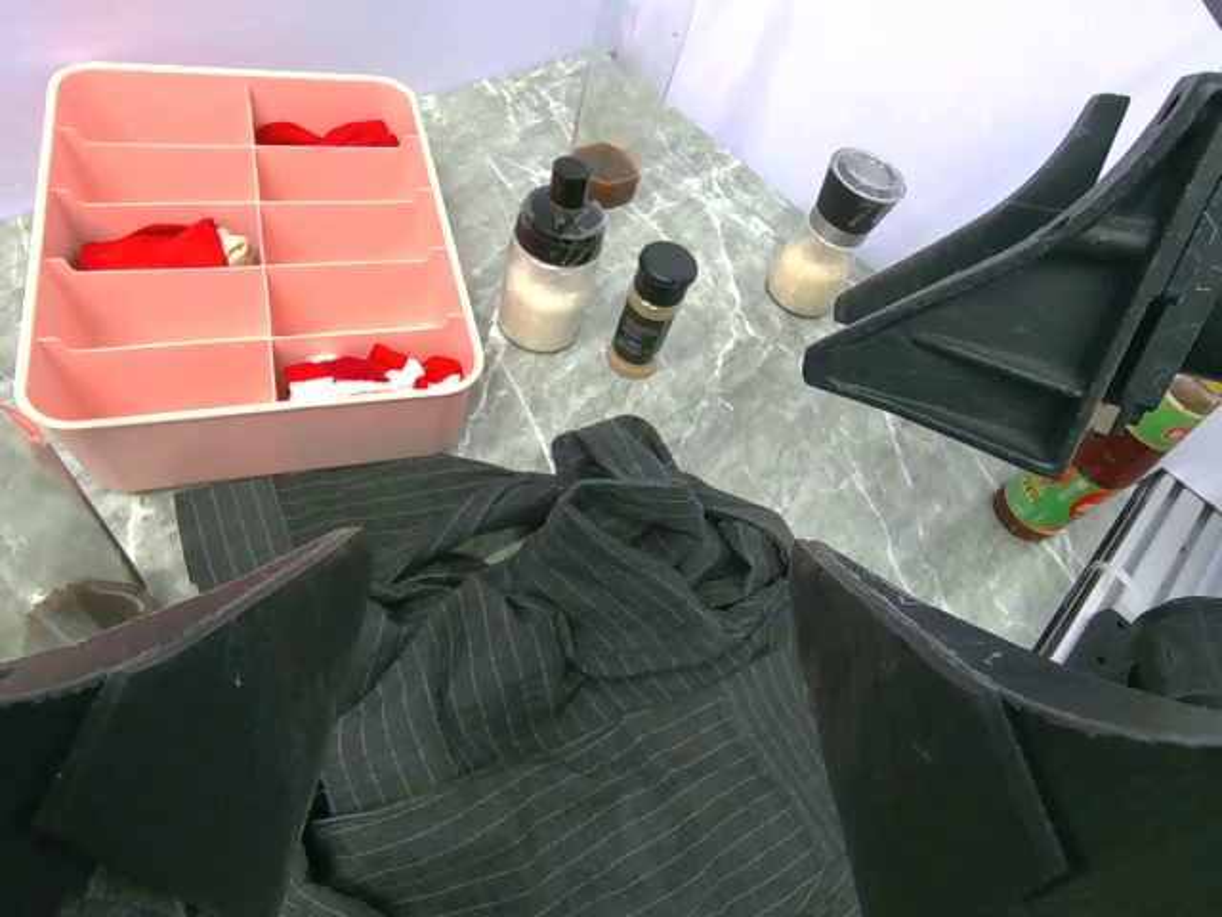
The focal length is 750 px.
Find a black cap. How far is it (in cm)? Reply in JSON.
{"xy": [663, 266], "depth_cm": 49.8}
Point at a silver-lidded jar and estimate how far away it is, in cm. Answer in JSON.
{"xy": [863, 186], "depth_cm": 55.8}
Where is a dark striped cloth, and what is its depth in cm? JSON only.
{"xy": [575, 734], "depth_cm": 40.1}
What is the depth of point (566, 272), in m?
0.50
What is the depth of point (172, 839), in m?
0.08
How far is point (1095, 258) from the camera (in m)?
0.19
